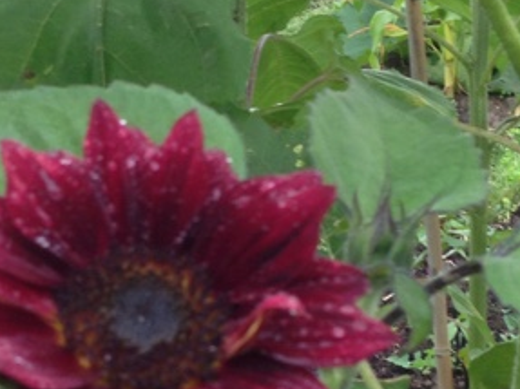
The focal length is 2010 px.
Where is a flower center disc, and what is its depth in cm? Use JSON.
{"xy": [142, 324], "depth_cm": 55.6}
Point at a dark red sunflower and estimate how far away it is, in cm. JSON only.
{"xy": [153, 322], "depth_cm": 55.6}
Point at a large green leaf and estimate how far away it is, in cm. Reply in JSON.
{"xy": [49, 127], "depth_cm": 64.3}
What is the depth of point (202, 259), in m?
0.582
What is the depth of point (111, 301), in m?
0.565
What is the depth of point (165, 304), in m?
0.565
